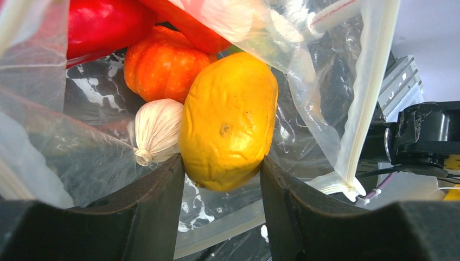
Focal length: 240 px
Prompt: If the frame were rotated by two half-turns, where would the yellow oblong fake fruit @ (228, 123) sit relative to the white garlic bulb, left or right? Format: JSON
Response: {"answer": "right"}

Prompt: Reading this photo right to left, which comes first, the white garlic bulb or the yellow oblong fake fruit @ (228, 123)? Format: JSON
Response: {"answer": "the yellow oblong fake fruit"}

